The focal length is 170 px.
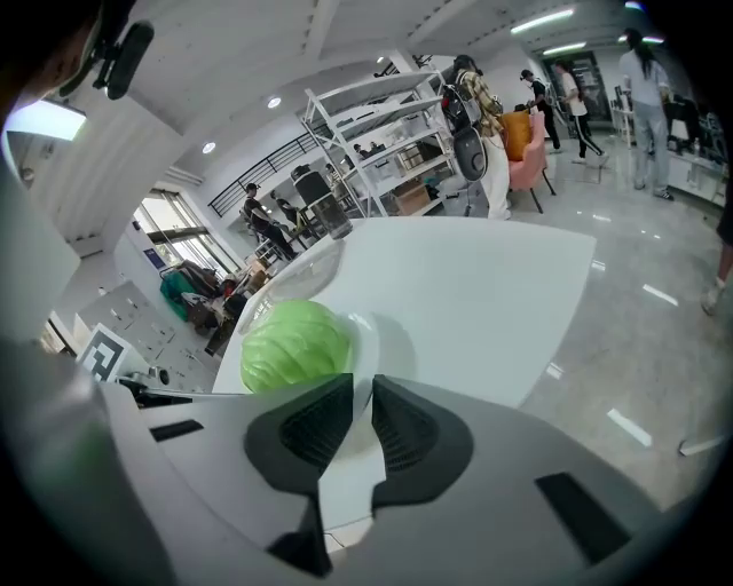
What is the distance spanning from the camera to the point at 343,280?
1.011ft

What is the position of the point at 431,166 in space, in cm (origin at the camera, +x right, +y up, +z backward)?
(83.2, 151.9, -180.6)

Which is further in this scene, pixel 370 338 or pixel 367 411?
pixel 370 338

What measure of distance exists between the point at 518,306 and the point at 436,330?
72 mm

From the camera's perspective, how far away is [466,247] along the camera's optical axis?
0.199 metres

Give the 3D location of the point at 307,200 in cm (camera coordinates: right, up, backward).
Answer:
(-17.2, 26.8, -47.9)

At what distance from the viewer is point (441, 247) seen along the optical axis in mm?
227

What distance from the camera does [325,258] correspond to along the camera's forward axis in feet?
1.501

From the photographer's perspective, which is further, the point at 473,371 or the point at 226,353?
the point at 226,353

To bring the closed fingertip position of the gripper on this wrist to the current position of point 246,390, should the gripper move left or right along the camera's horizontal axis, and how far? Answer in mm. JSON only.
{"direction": "left", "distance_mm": 178}

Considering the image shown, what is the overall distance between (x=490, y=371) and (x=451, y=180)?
3002 mm

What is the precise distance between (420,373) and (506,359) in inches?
2.47

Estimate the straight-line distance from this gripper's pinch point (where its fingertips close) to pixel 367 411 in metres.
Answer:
0.044

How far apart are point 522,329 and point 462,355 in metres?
0.050

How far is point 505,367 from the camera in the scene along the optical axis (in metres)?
0.090

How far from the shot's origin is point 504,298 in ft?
0.410

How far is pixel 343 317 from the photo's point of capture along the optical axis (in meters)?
0.228

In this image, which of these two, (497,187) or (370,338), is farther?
(497,187)

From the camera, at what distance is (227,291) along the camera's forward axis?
2.407 metres

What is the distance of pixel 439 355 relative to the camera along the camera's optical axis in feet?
0.410

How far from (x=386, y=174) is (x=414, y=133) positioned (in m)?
0.725

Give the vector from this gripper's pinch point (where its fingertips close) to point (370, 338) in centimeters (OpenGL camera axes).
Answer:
(1.4, 0.2, -6.7)

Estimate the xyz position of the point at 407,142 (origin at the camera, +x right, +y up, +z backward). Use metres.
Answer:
(0.482, 1.641, -1.567)

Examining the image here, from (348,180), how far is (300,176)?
6.293ft

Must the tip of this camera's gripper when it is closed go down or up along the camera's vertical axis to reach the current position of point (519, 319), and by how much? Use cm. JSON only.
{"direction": "up", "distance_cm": 2.9}

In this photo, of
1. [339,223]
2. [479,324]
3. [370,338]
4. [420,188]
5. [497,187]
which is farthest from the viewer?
[420,188]

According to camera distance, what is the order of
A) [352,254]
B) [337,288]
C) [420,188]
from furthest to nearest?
[420,188] > [352,254] > [337,288]
